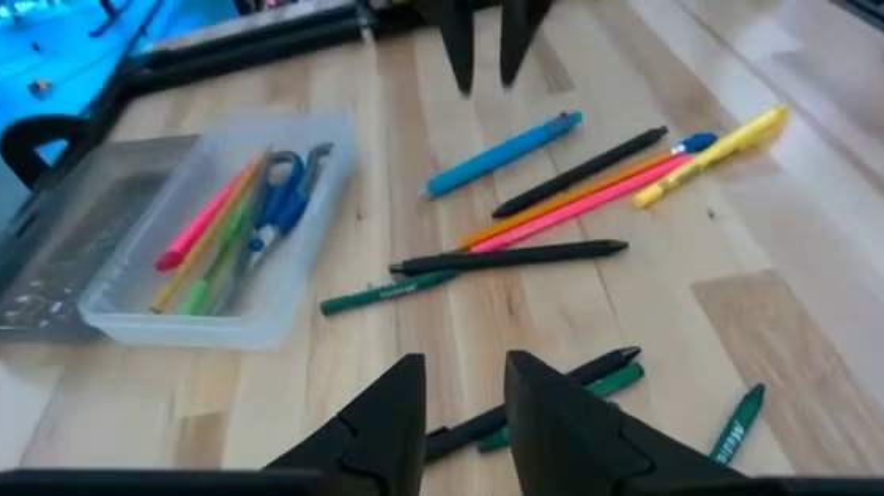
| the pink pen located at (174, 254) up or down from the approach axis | down |
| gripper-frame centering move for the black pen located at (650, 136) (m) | 0.150 right, then 0.034 up |
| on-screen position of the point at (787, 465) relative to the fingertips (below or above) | below |
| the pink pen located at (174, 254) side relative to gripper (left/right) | left |
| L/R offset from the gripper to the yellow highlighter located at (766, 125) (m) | 0.220 right |
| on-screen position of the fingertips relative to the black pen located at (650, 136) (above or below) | below |
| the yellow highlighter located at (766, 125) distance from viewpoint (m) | 0.338 |
